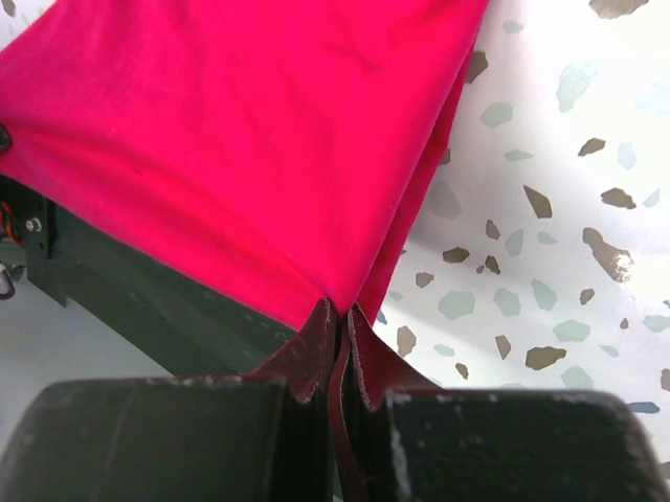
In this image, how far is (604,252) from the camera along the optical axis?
0.599 ft

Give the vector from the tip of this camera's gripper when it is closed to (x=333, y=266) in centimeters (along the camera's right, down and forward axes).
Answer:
(-0.2, -1.5, 0.4)

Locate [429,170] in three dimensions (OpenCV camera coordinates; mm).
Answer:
(42, -42, 198)

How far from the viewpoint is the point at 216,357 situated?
12.66 inches

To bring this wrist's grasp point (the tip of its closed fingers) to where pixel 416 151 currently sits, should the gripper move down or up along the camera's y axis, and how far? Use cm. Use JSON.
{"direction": "up", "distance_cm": 6.3}

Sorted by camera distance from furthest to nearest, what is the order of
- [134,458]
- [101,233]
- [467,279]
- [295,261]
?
[101,233] → [467,279] → [295,261] → [134,458]

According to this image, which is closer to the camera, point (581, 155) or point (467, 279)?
point (581, 155)

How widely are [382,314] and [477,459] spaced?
219mm

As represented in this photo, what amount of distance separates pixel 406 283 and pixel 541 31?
0.443ft

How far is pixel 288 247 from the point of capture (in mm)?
164

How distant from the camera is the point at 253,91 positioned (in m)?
0.200

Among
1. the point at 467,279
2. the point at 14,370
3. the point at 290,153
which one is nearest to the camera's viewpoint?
the point at 290,153

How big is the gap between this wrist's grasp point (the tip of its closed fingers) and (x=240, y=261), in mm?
51

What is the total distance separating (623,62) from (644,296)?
3.90 inches

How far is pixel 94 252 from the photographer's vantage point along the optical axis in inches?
14.35

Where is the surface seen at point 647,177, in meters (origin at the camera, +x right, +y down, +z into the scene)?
(0.125, -0.033, 0.167)

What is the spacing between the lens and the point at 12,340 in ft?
1.650

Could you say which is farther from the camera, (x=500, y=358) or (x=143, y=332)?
(x=143, y=332)

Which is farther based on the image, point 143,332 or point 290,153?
point 143,332

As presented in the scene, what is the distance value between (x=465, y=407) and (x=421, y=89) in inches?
6.62

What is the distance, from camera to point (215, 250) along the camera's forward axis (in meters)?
0.178

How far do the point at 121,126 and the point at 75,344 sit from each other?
33.5 cm

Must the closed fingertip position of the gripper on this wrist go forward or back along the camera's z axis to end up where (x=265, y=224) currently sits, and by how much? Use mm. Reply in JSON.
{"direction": "forward", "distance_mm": 21}

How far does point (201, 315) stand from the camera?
31.8 cm

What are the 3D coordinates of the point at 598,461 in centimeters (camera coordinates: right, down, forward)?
(1.8, 1.5, 2.9)

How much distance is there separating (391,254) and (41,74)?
199 millimetres

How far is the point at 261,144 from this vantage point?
19.2 centimetres
